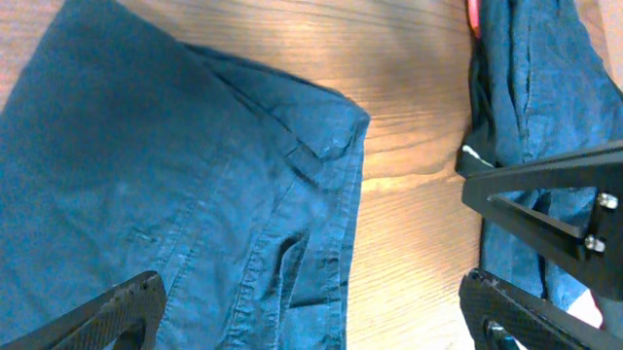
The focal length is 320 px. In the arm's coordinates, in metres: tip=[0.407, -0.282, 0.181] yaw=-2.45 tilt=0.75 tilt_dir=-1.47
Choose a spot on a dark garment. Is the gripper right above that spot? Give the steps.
Dark garment: at (182, 154)
Where the gripper would land: (208, 244)
Gap right in the picture ≈ -0.025 m
Gap up in the picture ≈ 0.074 m
Picture right, in the arm's axes = (cos(yaw), sin(yaw)) = (cos(-2.45), sin(-2.45)) = (-0.770, -0.638)
Picture up, in the arm's axes = (-sin(yaw), cos(yaw)) = (0.638, -0.770)
Move = gap right · picture right + gap up · picture up = -0.025 · (-0.770, -0.638) + 0.074 · (0.638, -0.770) = (0.066, -0.041) m
Goal = tip + move = (0.407, -0.282) + (0.066, -0.041) = (0.473, -0.323) m
Distance to move = √(0.066² + (-0.041)²) = 0.078 m
Lined up (within 0.02 m)? 0.078 ≥ 0.02, so no
